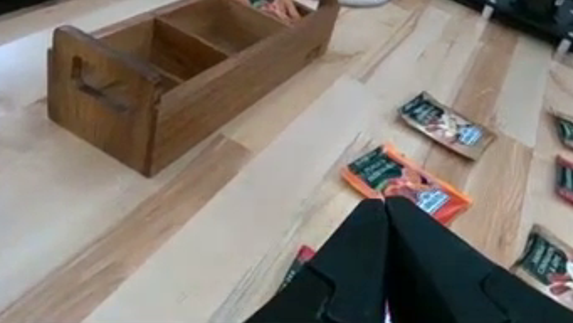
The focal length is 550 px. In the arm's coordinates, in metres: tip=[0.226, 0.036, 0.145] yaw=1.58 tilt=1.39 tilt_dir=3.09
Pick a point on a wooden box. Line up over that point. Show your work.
Wooden box: pixel (153, 79)
Spot straight below the gripper: below the image
Gap right in the image: about -0.085 m
Gap up in the image: about 0.169 m
Image right, in the arm's axes = (cos(yaw), sin(yaw)) = (cos(1.58), sin(1.58)) = (-0.009, 1.000)
Image up, in the arm's axes = (-sin(yaw), cos(yaw)) = (-1.000, -0.009)
Move = gap right * image right + gap up * image up = -0.085 * (-0.009, 1.000) + 0.169 * (-1.000, -0.009) = (-0.168, -0.087) m
Goal = tip + move = (0.226, 0.036) + (-0.168, -0.087) = (0.058, -0.051) m
Length of the move = sqrt((-0.168)^2 + (-0.087)^2) = 0.189 m
Lined up already (within 0.02 m)? 0.189 >= 0.02, so no
